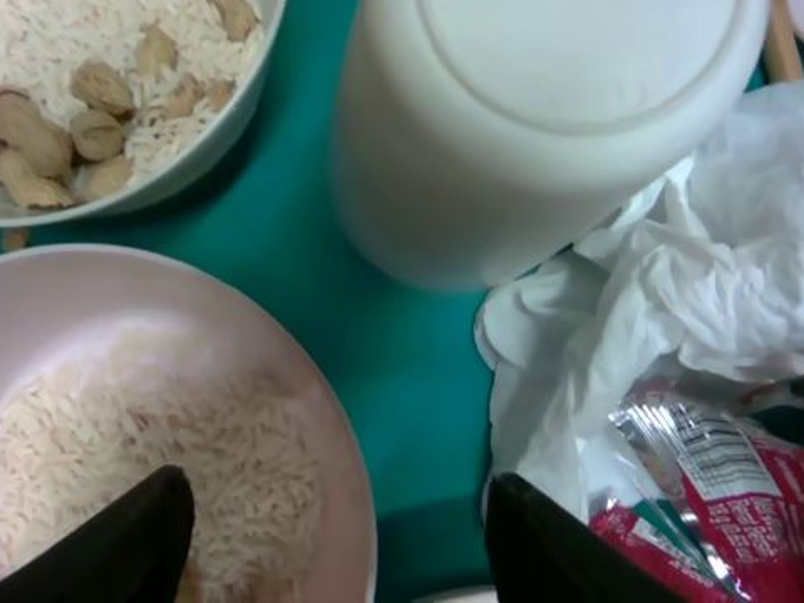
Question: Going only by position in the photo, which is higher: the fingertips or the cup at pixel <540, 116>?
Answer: the cup at pixel <540, 116>

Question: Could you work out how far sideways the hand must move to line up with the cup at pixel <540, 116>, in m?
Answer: 0.028 meters to the right

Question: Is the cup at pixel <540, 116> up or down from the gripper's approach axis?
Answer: up

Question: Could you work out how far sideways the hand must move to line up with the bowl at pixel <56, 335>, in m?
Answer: 0.070 meters to the left

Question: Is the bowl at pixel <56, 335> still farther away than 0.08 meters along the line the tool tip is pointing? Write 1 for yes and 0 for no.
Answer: 0

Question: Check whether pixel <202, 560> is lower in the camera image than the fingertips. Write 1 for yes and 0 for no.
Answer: 1

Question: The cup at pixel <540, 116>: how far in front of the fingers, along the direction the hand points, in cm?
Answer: 0.9 centimeters

